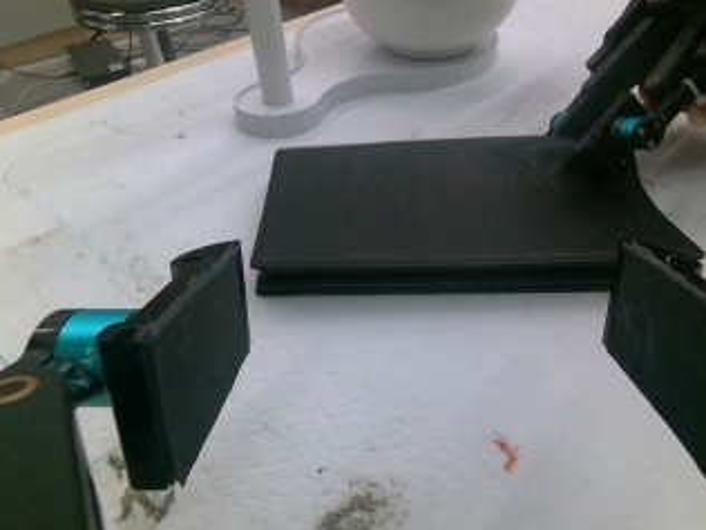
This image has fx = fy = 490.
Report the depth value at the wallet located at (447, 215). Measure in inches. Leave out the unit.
8.6

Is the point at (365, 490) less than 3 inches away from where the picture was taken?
No.

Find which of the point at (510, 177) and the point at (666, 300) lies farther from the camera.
point at (510, 177)

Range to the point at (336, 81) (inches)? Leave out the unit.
13.5

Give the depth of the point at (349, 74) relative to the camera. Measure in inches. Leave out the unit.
13.8

